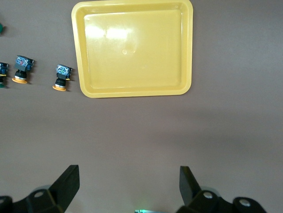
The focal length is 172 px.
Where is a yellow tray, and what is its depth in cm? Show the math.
Position in the image: (132, 90)
Opposite edges: (75, 50), (192, 46)
Apparent size = √((192 - 75)² + (50 - 46)²) = 117 px
Actual size ≈ 33.7 cm
Distance from the camera = focal length · actual size / apparent size = 172 · 33.7 / 117 = 49.5 cm
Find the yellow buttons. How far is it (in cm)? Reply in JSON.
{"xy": [22, 68], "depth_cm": 51.1}
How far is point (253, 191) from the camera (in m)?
0.620
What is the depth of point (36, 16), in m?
0.500
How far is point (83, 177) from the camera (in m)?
0.629
